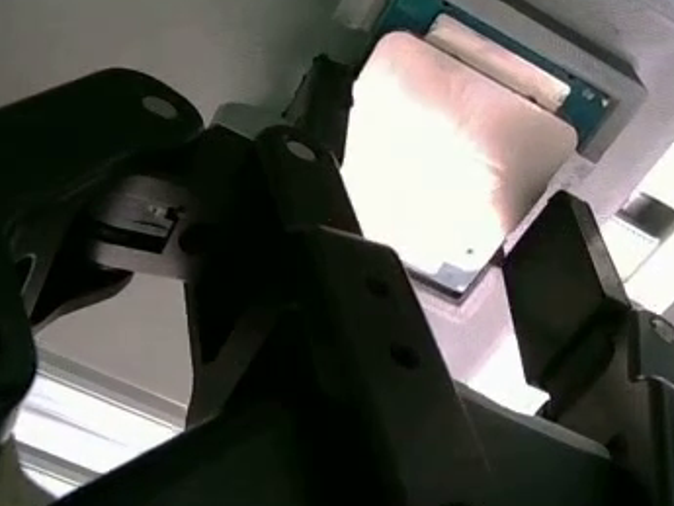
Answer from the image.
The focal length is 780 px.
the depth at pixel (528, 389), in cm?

Approx. 20.5 centimeters

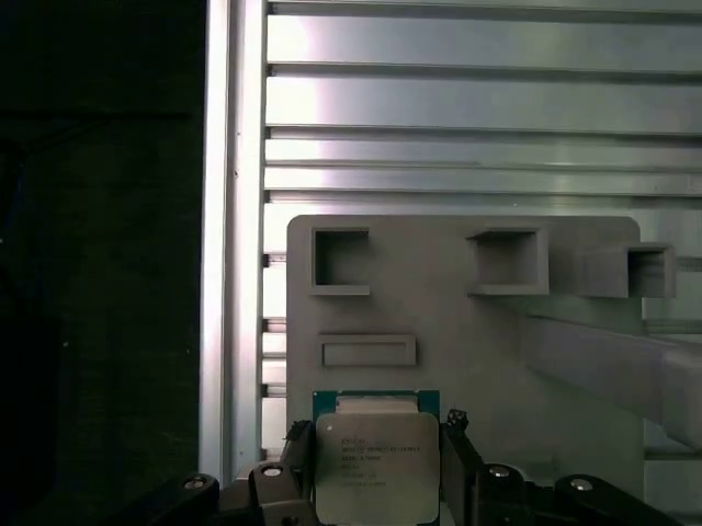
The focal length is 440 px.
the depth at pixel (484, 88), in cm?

Approx. 27.3 centimeters

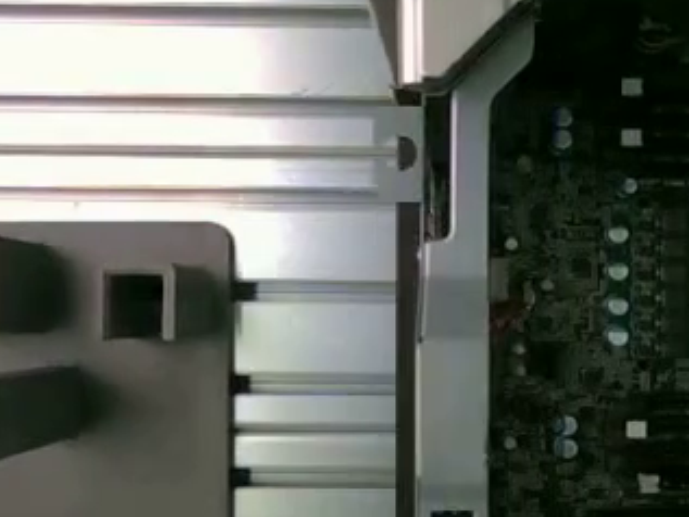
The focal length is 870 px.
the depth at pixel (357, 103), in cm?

Approx. 37.9 centimeters

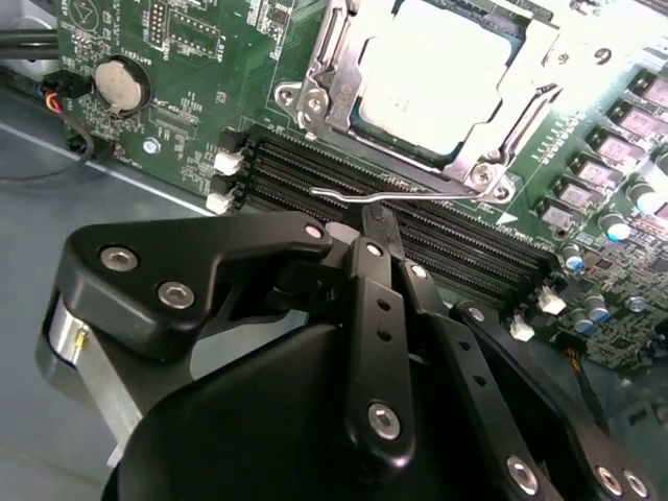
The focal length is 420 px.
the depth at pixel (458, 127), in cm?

Approx. 15.0 centimeters

